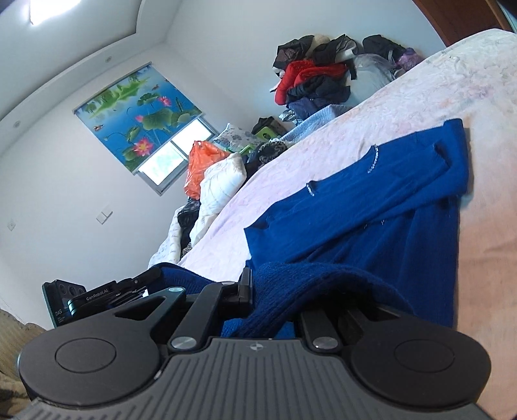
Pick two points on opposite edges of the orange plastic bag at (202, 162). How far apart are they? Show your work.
Physical size ≈ 32.5 cm
Endpoints: (184, 188), (214, 145)
Size in the image = √((214 − 184)² + (188 − 145)²) = 52 px
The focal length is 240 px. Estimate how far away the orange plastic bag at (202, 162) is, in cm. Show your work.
Distance = focal length × physical size ÷ size in the image = 240 × 32.5 ÷ 52 = 150.0 cm
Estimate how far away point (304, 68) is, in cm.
160.1
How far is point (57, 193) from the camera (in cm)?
182.2
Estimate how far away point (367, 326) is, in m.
0.060
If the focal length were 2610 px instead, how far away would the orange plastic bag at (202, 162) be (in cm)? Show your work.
Distance = focal length × physical size ÷ size in the image = 2610 × 32.5 ÷ 52 = 1631.2 cm
